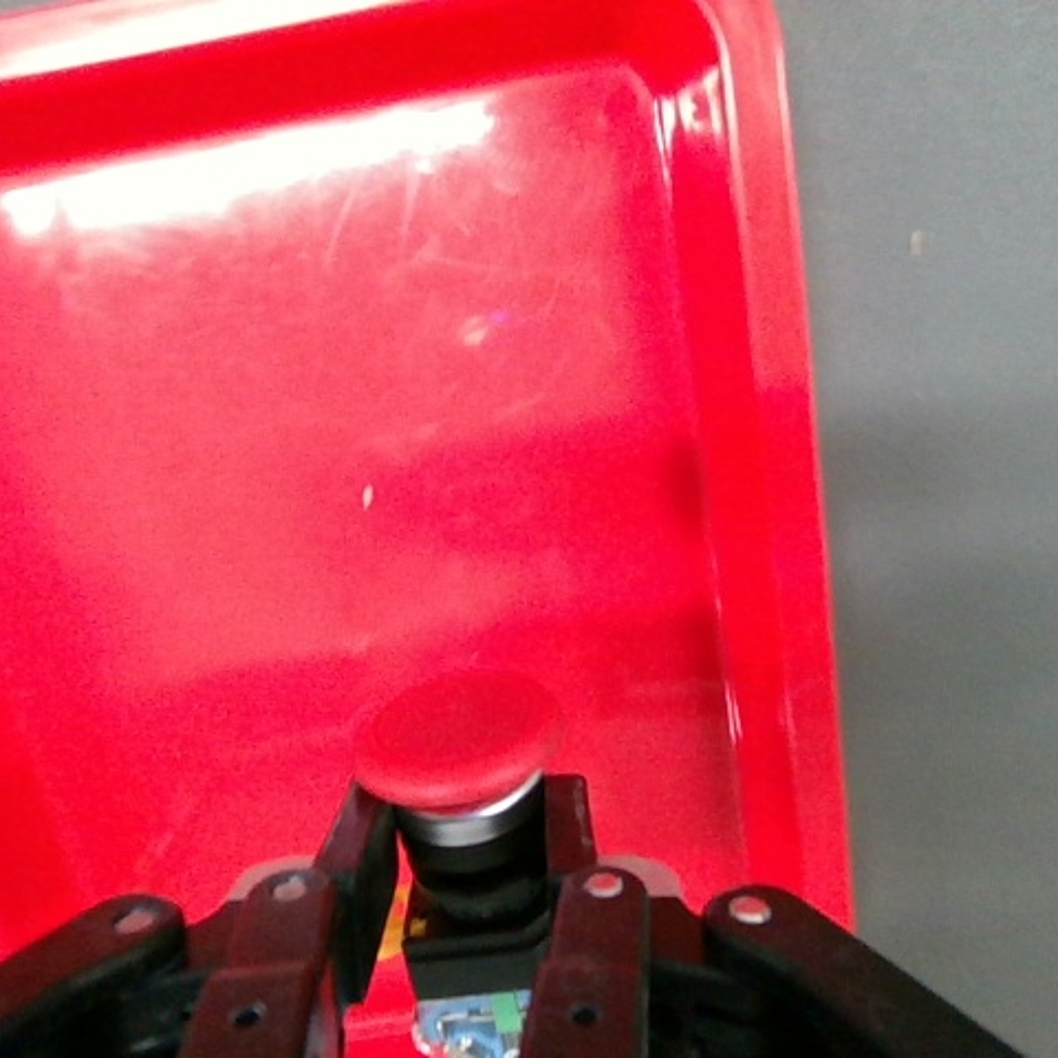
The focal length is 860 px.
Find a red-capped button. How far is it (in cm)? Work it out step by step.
Location: (457, 739)
Edges: (355, 745), (554, 745)
Size in pixels = 554 − 355 = 199 px
Physical size ≈ 3.4 cm
Distance from the camera = focal length × physical size / size in pixels = 860 × 3.4 / 199 = 14.7 cm
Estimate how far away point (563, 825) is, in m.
0.14
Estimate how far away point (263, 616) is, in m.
0.25
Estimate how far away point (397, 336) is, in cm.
22.7
